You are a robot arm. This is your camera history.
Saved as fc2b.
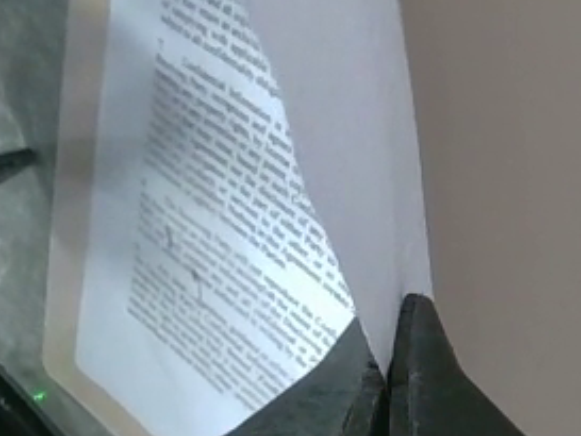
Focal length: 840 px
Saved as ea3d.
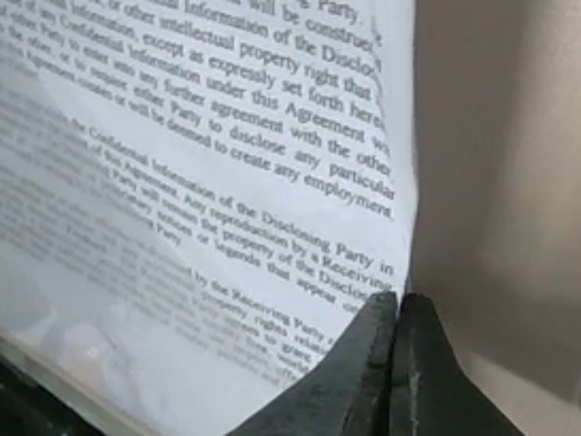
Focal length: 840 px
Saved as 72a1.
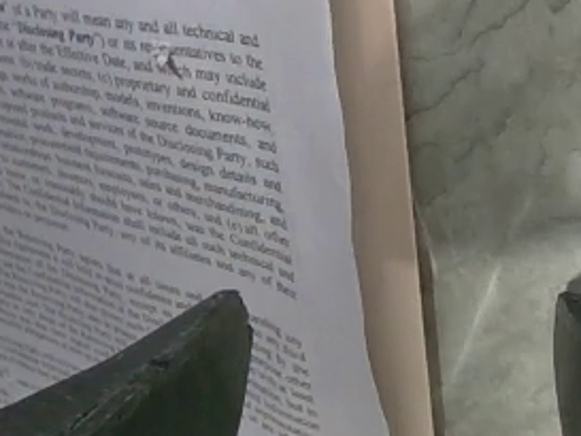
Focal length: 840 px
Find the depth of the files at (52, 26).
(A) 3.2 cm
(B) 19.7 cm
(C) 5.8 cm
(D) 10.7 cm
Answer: (B)
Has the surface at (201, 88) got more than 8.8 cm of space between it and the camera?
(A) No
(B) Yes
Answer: (B)
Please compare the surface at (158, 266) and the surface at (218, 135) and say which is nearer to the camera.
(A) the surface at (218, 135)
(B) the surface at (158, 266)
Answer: (A)
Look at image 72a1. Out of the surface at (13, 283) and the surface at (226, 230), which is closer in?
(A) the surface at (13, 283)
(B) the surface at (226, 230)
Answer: (B)
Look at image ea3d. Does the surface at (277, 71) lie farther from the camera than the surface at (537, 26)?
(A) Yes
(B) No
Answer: (A)
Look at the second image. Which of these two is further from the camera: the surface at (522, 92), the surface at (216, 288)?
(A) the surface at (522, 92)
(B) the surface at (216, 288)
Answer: (B)
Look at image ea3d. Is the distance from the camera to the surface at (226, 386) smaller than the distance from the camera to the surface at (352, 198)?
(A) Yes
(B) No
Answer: (B)
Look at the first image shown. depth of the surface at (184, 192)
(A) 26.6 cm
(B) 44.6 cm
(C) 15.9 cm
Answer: (A)
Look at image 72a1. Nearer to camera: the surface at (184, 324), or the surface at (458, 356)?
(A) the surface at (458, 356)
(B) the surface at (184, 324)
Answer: (B)
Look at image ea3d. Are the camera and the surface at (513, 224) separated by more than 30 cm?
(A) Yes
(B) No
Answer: (B)
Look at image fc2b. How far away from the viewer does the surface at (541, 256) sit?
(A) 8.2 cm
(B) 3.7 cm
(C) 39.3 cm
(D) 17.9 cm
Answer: (D)
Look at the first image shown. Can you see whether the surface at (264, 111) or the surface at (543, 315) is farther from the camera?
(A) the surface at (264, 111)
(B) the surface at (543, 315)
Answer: (A)
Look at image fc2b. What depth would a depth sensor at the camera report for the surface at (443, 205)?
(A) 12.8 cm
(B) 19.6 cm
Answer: (B)
